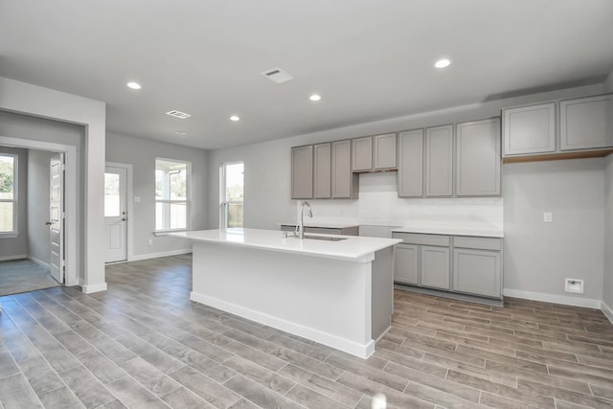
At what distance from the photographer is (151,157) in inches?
254

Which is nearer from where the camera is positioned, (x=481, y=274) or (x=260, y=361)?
(x=260, y=361)

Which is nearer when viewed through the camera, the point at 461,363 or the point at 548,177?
the point at 461,363

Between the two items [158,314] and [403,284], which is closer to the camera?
[158,314]

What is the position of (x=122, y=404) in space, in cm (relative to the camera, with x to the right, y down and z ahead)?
(-113, 123, 180)

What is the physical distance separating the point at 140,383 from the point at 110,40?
9.05ft

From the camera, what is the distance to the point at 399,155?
14.4ft

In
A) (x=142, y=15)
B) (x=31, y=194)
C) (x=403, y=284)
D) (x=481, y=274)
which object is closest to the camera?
(x=142, y=15)

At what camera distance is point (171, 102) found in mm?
4078

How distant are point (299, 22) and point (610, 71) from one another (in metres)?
3.34

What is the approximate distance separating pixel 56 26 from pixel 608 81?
533cm

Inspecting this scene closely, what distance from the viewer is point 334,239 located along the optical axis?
9.96 feet

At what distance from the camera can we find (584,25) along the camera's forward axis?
7.49 feet

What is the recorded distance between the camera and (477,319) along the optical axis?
3109 millimetres

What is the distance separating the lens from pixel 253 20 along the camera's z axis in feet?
7.40

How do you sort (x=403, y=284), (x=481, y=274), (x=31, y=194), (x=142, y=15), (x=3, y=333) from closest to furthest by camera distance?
(x=142, y=15)
(x=3, y=333)
(x=481, y=274)
(x=403, y=284)
(x=31, y=194)

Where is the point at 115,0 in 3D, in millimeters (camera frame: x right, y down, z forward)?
(-1335, -1426, 2049)

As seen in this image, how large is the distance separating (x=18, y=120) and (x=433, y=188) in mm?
5588

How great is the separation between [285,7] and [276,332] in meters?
2.73

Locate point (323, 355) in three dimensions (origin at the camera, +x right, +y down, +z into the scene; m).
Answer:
(0.14, 1.22, 2.36)

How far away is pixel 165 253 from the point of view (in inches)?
265

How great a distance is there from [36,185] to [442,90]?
7586 mm

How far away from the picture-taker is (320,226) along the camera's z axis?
16.3ft
